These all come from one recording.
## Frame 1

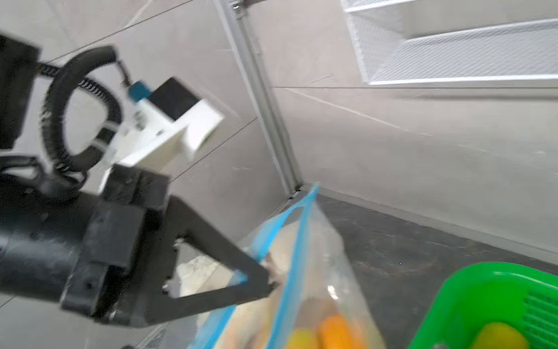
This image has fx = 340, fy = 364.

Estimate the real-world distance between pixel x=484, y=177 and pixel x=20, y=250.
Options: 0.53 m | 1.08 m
0.53 m
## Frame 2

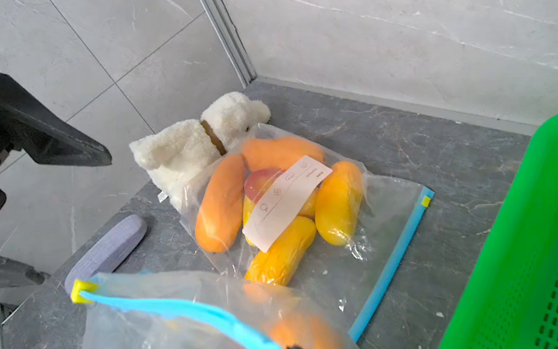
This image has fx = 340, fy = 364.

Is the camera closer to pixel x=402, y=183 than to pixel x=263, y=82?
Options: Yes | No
Yes
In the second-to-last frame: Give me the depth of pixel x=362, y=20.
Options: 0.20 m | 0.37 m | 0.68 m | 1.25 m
0.37 m
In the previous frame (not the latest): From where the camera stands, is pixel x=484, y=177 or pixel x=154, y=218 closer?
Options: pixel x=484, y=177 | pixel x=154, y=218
pixel x=154, y=218
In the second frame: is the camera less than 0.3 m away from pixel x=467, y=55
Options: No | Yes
No
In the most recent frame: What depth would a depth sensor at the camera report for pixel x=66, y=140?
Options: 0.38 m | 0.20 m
0.20 m
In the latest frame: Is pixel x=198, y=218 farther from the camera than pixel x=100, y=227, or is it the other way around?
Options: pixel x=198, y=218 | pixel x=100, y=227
pixel x=100, y=227
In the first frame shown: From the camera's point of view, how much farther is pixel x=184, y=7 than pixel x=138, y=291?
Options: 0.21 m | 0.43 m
0.43 m
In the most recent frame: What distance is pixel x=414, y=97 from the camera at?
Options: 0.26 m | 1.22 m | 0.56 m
0.56 m
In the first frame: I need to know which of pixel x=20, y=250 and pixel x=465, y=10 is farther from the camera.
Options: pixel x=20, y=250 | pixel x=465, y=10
pixel x=465, y=10
